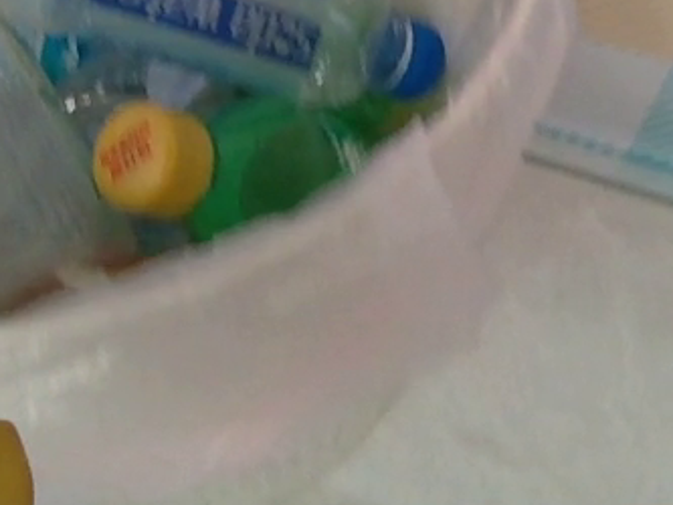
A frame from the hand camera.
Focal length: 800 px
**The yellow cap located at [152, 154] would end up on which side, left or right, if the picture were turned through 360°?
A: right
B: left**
B: left

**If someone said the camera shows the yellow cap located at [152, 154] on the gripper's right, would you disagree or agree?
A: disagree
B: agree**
A: disagree

